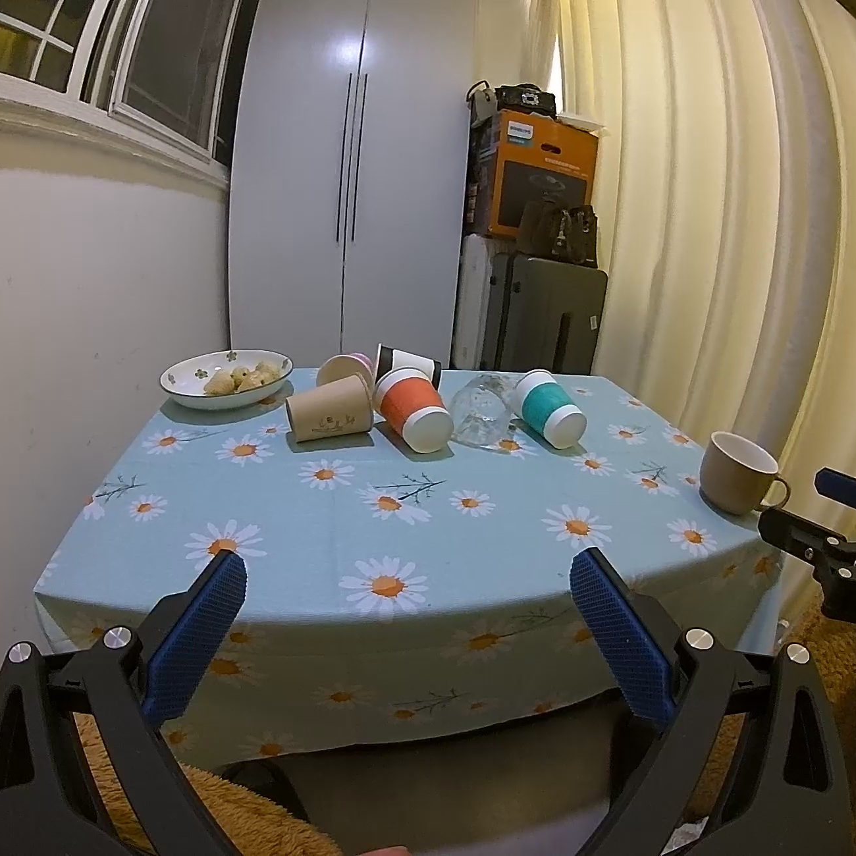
**Question:** To push the orange-banded cup @ (407, 400) toward the teal-banded cup @ (542, 402), which side of the orange-banded cup @ (407, 400) does my hand go on, right or left, from the camera's view?
**Answer:** left

**Question:** Scanning the image like a line of Arabic text, which would you come to first, the teal-banded cup @ (542, 402) or the orange-banded cup @ (407, 400)?
**Answer:** the teal-banded cup

